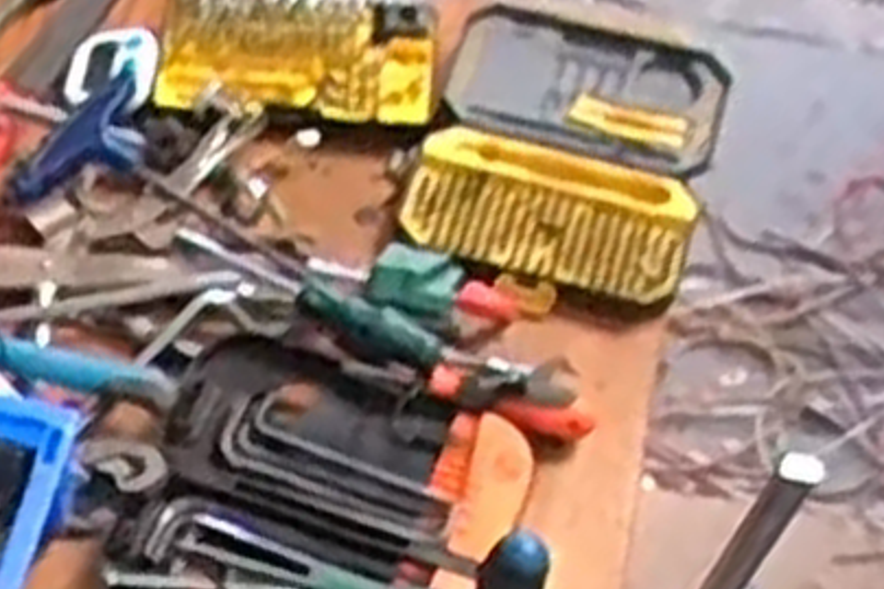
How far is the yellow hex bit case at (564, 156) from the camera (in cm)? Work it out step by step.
Endpoints: (421, 142), (699, 216)
Real size: about 19.4 cm
Size in pixels = sqrt((699 - 421)^2 + (216 - 142)^2) = 288 px
Focal length: about 1670 px
Distance = focal length * real size / size in pixels = 1670 * 19.4 / 288 = 112.5 cm
